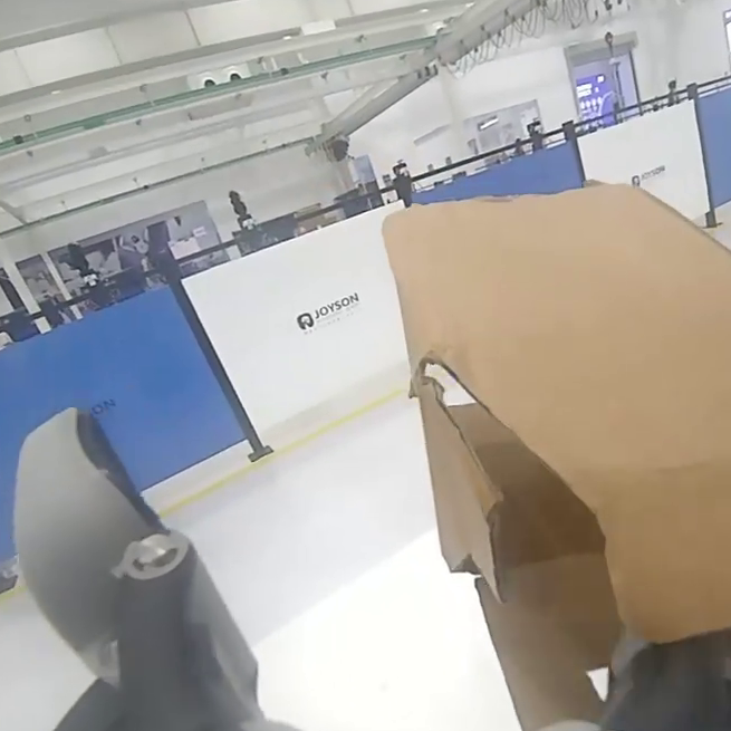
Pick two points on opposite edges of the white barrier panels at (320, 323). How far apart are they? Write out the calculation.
Actual size ≈ 106.5 cm
Opposite edges: (289, 241), (352, 405)
Apparent size = sqrt((352 - 289)^2 + (405 - 241)^2) = 176 px
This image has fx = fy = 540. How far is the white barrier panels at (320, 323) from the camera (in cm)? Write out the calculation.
Depth = focal length * actual size / apparent size = 540 * 106.5 / 176 = 326.8 cm
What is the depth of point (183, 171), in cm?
495.2
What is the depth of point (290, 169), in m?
5.287
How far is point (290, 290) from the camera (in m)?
3.164
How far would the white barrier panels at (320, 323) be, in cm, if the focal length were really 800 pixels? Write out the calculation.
Depth = focal length * actual size / apparent size = 800 * 106.5 / 176 = 484.1 cm
